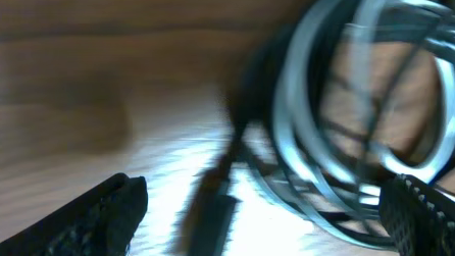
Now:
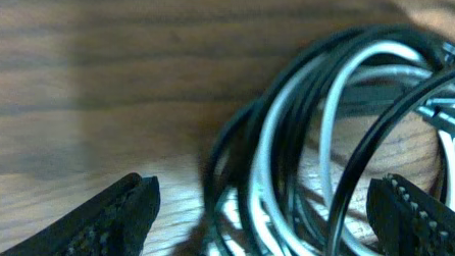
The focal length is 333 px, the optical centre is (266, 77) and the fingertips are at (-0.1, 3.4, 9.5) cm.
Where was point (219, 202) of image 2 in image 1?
[246, 131]
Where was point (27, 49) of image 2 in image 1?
out of view
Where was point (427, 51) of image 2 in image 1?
out of view
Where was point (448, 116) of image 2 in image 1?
[453, 45]
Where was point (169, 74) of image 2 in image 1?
[193, 0]
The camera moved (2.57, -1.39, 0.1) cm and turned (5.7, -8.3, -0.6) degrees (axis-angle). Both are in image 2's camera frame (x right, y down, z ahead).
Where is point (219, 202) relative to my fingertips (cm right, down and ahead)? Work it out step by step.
Same point in image 1: (246, 131)
Lens distortion: small
Corrected for the turn = (246, 131) rotated by (-5.7, 8.3, 0.6) degrees = (294, 166)
Parallax in x = 294 - 219 = 75 px
Pixels from centre = 294 - 266 = 28 px
Depth = (focal length × move right - pixels from centre × move ahead) / parallax = (333 × 2.57 - 28 × 0.1) / 75 = (855.81 - 2.8) / 75 = 853.01 / 75 = 11.4 cm
Right of the camera = (x - centre x) × depth / focal length = (219 - 266) × 11.4 / 333 = -1.6 cm
Down from the camera = (y - centre y) × depth / focal length = (202 - 77) × 11.4 / 333 = 4.3 cm
Offset = (right, down, depth) - fingertips = (-1.6, 4.3, 11.4) - (-0.1, 3.4, 9.5) = (-1.5, 0.9, 1.9) cm
Between the fingers? maybe
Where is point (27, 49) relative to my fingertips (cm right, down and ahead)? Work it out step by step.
Same point in image 1: out of view, so can't triangulate
Depth by eye ≈ 10.8 cm
Right of the camera = (x - centre x) × depth / focal length = (27 - 266) × 10.8 / 333 = -7.8 cm
Down from the camera = (y - centre y) × depth / focal length = (49 - 77) × 10.8 / 333 = -0.9 cm
Offset = (right, down, depth) - fingertips = (-7.8, -0.9, 10.8) - (-0.1, 3.4, 9.5) = (-7.7, -4.3, 1.3) cm
Between the fingers? no
